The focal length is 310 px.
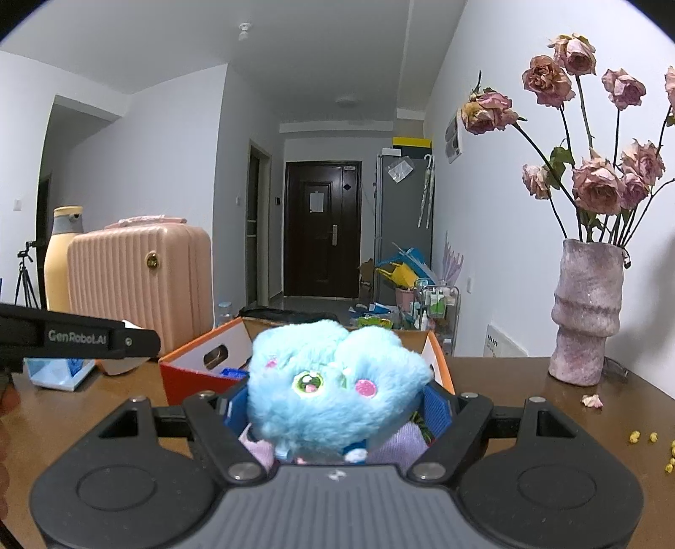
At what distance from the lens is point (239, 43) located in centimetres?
191.2

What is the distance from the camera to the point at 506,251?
47.95 inches

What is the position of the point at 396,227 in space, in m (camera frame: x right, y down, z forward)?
(0.547, -0.728, 2.884)

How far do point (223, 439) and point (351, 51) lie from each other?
311.3 cm

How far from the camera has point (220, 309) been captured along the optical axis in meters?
2.872

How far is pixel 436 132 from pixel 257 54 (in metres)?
1.832

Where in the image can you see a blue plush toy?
(333, 380)

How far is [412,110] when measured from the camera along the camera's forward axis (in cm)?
314.4

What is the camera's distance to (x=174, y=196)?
2523 mm

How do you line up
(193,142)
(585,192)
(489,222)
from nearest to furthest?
(585,192)
(489,222)
(193,142)

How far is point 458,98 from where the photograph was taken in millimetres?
1724

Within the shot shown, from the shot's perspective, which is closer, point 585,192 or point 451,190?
point 585,192

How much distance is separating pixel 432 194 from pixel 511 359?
2568 millimetres

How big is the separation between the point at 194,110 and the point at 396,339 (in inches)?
125.66

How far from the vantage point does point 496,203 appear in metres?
1.316

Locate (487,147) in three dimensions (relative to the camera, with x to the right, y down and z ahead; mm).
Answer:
(772, -817, 1355)

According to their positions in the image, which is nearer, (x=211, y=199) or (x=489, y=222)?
(x=489, y=222)

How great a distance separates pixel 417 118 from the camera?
3144 mm
